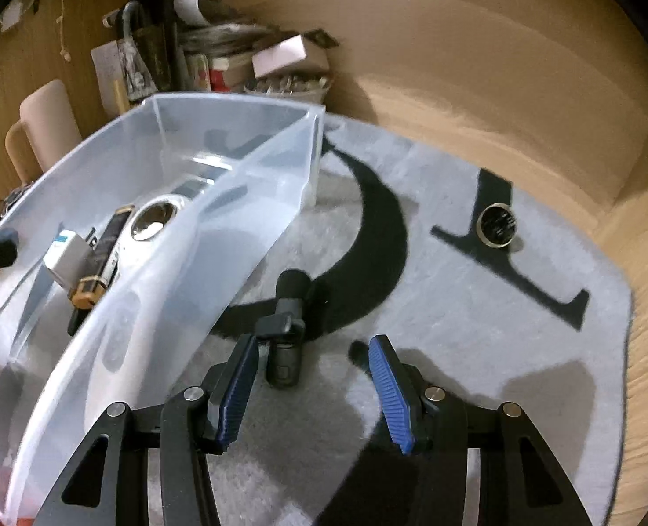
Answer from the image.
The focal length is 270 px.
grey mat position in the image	column 472, row 318
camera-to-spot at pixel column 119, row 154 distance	16.4 centimetres
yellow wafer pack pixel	Yellow wafer pack not found
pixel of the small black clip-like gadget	column 286, row 327
